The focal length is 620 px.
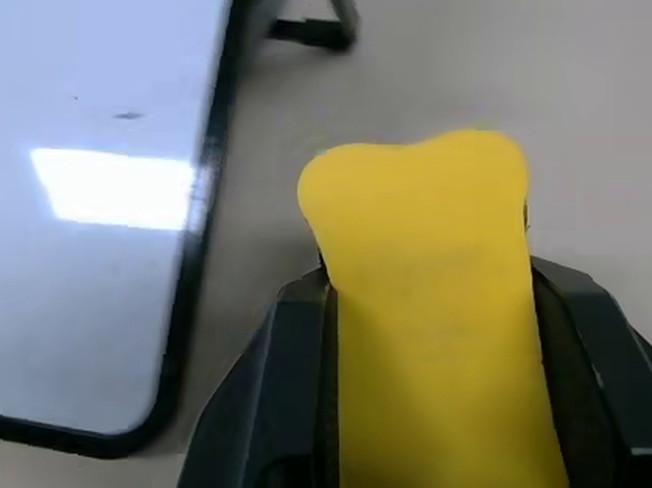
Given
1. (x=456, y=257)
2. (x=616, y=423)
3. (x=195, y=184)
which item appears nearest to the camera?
(x=616, y=423)

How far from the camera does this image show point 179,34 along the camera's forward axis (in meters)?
0.138

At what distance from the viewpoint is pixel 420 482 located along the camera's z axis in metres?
0.077

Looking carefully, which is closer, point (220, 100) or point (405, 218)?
point (405, 218)

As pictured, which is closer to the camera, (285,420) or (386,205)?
(285,420)

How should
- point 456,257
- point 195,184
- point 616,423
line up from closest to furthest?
1. point 616,423
2. point 456,257
3. point 195,184

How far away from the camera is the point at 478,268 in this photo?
0.287 feet

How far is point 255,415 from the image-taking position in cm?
6.5

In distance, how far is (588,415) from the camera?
0.066 meters

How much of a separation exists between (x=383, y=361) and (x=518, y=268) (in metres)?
0.024

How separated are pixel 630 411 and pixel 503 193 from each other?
1.61 inches

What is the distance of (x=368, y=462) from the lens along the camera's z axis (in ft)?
0.259

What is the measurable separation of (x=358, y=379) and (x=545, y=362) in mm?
25

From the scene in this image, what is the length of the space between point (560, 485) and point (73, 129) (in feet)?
0.392

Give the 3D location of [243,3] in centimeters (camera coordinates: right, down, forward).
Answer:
(-1.8, -5.4, 13.8)

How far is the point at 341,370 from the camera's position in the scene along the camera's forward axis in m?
0.085

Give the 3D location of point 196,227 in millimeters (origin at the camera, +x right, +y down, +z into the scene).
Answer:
(-26, -3, 129)

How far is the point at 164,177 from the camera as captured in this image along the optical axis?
132mm

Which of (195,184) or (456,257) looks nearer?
(456,257)

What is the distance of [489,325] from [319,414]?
1.17 inches

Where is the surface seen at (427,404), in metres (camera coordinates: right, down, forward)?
(0.013, 0.021, 0.080)

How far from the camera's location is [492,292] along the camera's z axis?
0.085 m
